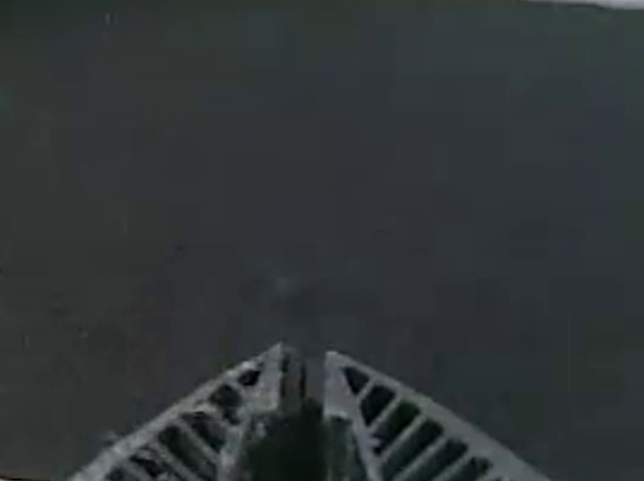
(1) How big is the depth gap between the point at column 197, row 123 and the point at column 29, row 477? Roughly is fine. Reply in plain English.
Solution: From the camera, the point at column 197, row 123 is more distant than the point at column 29, row 477 by 4 inches.
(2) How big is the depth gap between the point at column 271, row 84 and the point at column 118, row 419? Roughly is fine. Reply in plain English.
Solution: From the camera, the point at column 271, row 84 is more distant than the point at column 118, row 419 by 4 inches.
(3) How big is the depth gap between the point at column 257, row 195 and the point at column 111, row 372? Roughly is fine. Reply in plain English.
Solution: From the camera, the point at column 257, row 195 is more distant than the point at column 111, row 372 by 2 inches.
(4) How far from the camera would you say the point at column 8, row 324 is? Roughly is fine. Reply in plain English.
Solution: By my estimate, the point at column 8, row 324 is 11 inches from the camera.
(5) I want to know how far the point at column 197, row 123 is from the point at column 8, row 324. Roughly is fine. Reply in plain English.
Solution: Straight-line distance, the point at column 197, row 123 to the point at column 8, row 324: 4 inches.
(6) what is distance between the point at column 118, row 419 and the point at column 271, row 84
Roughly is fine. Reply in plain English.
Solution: The actual distance between the point at column 118, row 419 and the point at column 271, row 84 is close to 6 inches.
